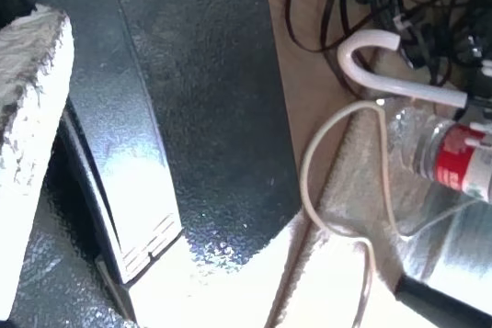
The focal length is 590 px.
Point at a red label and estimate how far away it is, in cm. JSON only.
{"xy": [454, 156], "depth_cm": 56.0}
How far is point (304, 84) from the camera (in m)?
0.48
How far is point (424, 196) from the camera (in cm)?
71.3
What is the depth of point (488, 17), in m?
0.54
